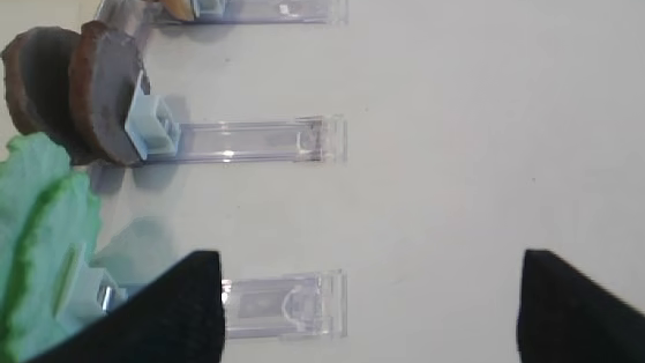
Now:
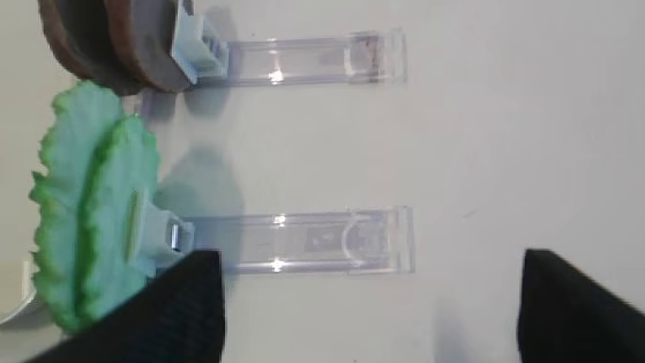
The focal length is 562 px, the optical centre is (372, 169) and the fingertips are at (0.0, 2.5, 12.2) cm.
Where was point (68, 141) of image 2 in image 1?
[17, 177]
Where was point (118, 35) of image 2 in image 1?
[76, 101]
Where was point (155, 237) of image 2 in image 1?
[86, 294]
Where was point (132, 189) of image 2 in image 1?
[70, 244]
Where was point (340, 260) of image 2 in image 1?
[277, 325]
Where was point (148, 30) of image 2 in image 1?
[105, 102]
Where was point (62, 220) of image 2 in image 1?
[1, 248]
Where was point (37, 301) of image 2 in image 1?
out of view
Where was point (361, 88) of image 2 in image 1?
[304, 165]
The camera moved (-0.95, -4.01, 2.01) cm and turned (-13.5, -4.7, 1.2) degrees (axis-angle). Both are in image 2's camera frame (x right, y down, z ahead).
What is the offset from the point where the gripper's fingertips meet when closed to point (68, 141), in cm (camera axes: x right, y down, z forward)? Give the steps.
In image 1: (17, 177)
Lens distortion: small
Without the rotation = (17, 177) rotated by (13.5, 4.7, -1.2) degrees = (70, 52)
Shift in y = 52 - 141 = -89 px
Pixels from centre = 52 - 169 = -117 px
Depth = (focal length * move down - pixels from centre * move ahead) / shift = (562 * (-4.01) - (-117) * 2.01) / (-89) = (-2253.62 - (-235.17)) / (-89) = -2018.45 / (-89) = 22.7 cm
Right of the camera: about -12.1 cm
Down from the camera: about -1.1 cm
From the fingertips = (right, down, depth) - fingertips = (-12.1, -1.1, 22.7) - (0.0, 2.5, 12.2) = (-12.1, -3.6, 10.5) cm
Between the fingers? no
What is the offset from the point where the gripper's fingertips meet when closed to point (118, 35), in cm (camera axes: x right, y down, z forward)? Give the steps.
In image 1: (76, 101)
Lens distortion: small
Without the rotation = (76, 101) rotated by (13.5, 4.7, -1.2) degrees = (115, -28)
Shift in y = -28 - 35 = -63 px
Pixels from centre = -28 - 169 = -197 px
Depth = (focal length * move down - pixels from centre * move ahead) / shift = (562 * (-4.01) - (-197) * 2.01) / (-63) = (-2253.62 - (-395.97)) / (-63) = -1857.65 / (-63) = 29.5 cm
Right of the camera = (x - centre x) * depth / focal length = (118 - 372) * 29.5 / 562 = -13.3 cm
Down from the camera = (y - centre y) * depth / focal length = (35 - 169) * 29.5 / 562 = -7.0 cm
From the fingertips = (right, down, depth) - fingertips = (-13.3, -7.0, 29.5) - (0.0, 2.5, 12.2) = (-13.3, -9.5, 17.3) cm
Between the fingers? no
